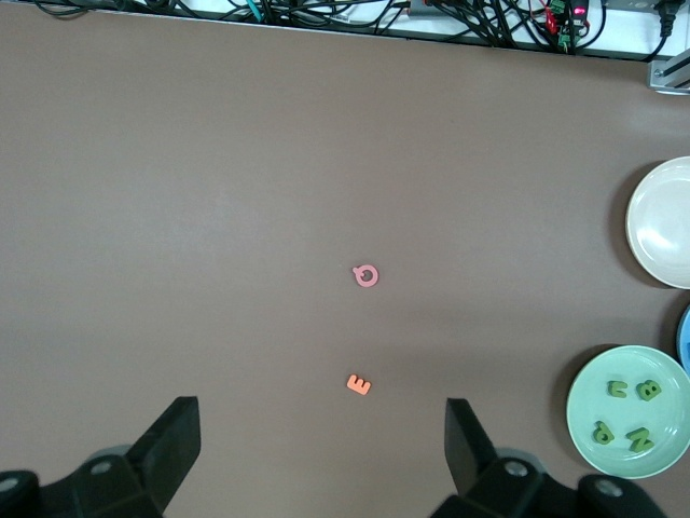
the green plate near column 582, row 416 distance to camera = 25in
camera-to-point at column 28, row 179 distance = 24in
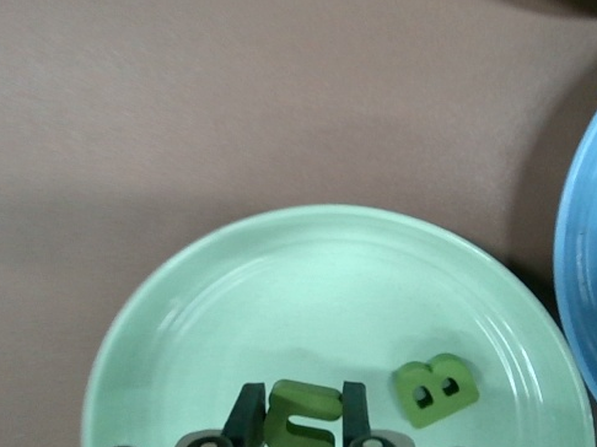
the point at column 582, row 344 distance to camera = 6in
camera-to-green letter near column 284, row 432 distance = 6in
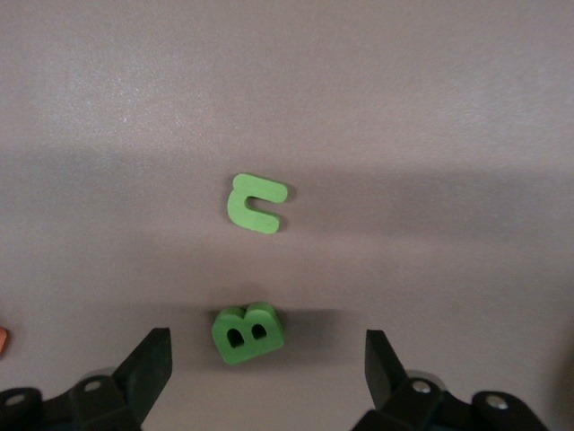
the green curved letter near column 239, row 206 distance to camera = 6in
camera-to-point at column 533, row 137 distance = 6in
